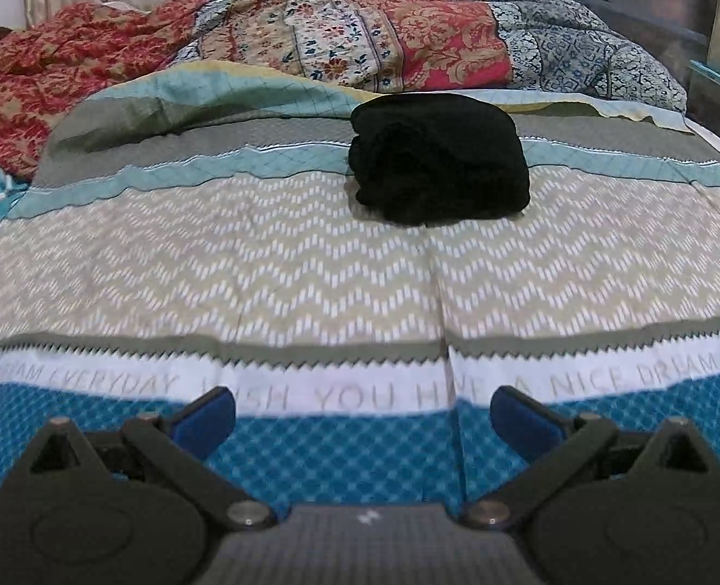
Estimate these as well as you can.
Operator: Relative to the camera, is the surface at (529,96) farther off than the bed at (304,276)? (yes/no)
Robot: yes
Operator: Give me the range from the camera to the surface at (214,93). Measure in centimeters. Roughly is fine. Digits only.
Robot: 61
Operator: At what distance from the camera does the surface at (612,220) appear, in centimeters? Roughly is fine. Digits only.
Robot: 39
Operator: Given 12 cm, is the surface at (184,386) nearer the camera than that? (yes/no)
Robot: no
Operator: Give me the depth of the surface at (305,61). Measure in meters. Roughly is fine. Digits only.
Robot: 0.62
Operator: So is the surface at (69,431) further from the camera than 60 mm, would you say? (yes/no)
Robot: yes
